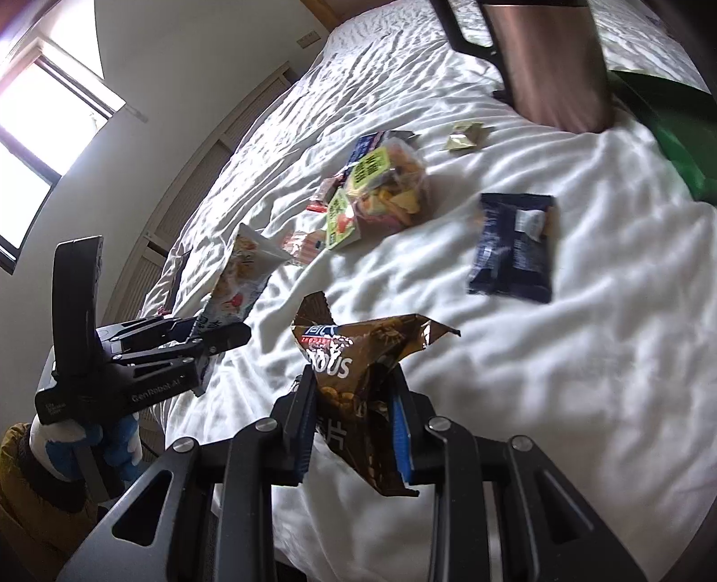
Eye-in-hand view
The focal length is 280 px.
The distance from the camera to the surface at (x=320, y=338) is 4.5 inches.
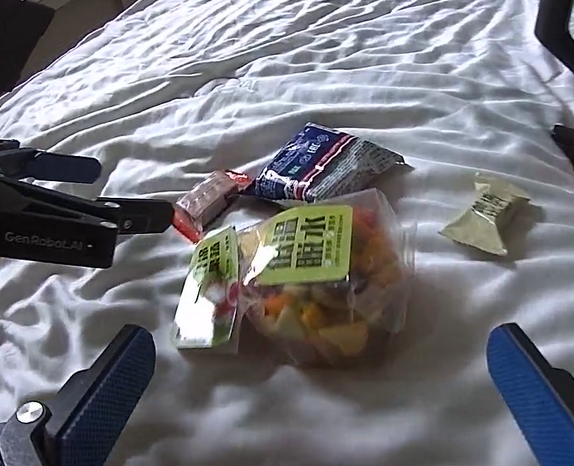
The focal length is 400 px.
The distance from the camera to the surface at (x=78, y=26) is 43.1 inches.
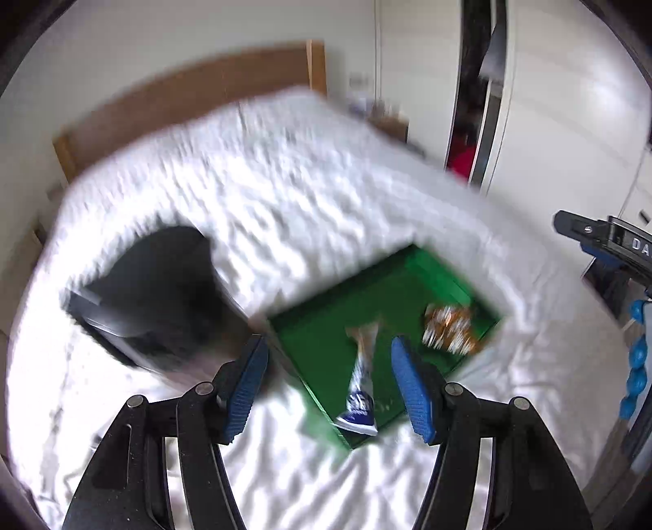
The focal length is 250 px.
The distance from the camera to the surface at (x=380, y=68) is 55.3 inches.
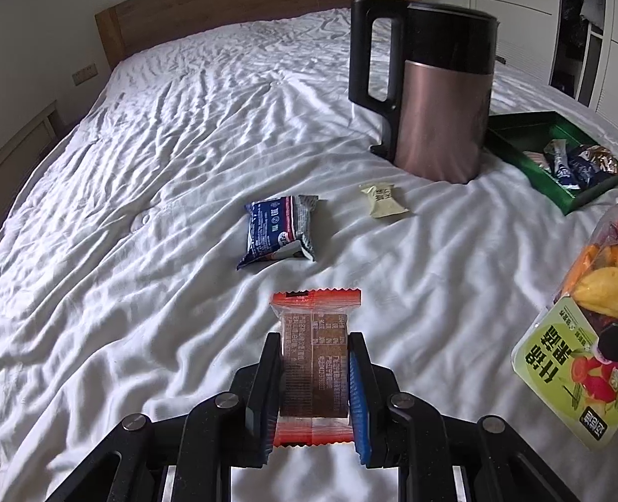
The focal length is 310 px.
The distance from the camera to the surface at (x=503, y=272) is 9.7 inches.
